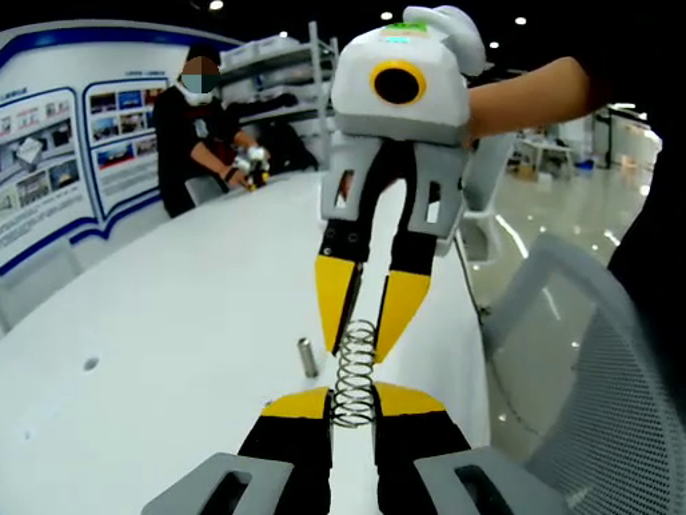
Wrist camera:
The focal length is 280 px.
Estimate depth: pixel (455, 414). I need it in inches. about 9.8 in
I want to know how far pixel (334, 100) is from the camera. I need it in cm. about 14.1 cm
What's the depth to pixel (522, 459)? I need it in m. about 0.193 m
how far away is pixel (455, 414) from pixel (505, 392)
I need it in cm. about 7.8 cm
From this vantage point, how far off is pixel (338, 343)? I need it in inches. about 5.3 in
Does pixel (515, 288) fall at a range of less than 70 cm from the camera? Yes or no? yes
